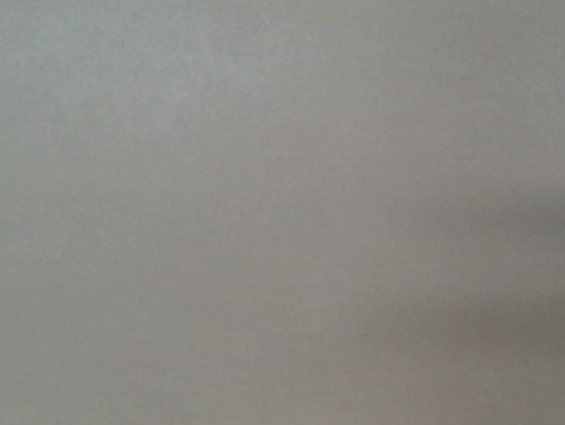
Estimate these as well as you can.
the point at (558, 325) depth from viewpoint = 60.5 cm
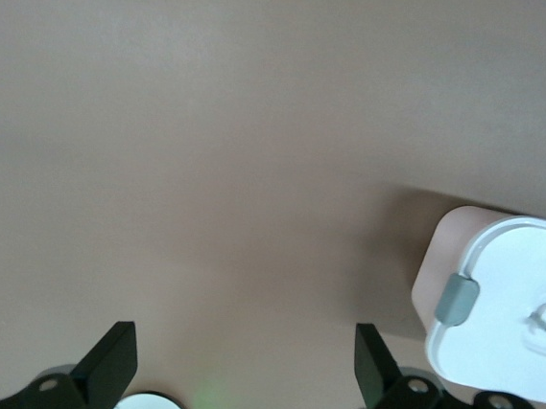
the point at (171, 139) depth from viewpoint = 54.8 cm
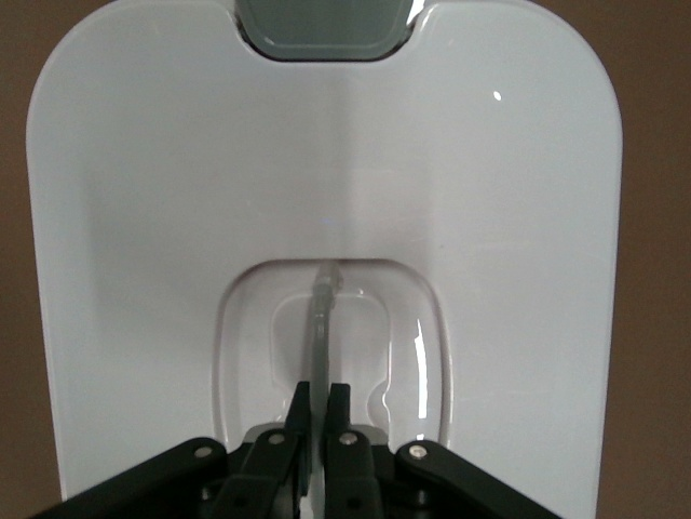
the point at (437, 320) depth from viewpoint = 16.7 cm
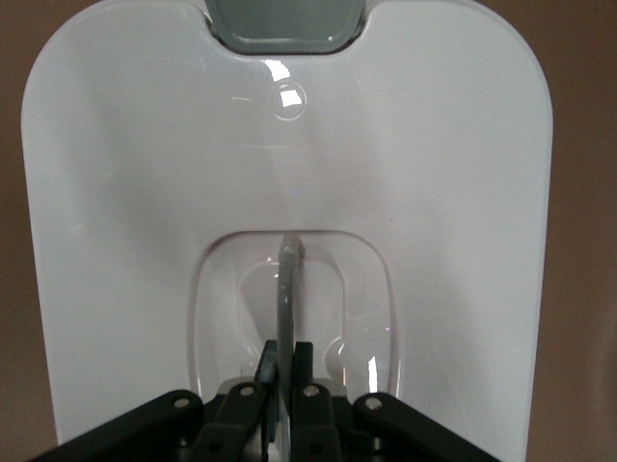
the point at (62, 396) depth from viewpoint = 17.6 cm
